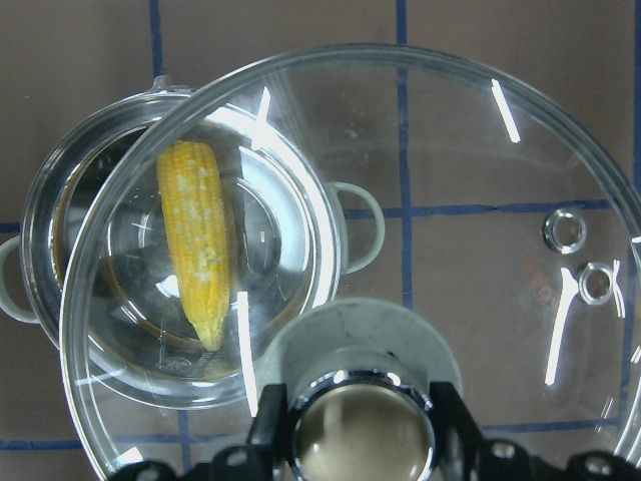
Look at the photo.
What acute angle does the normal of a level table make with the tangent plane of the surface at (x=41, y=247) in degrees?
49

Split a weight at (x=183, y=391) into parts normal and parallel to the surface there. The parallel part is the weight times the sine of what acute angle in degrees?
5

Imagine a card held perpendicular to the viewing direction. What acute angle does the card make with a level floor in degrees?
6

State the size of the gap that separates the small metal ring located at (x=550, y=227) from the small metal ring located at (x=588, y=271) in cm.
1.9

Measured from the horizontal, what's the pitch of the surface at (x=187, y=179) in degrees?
19

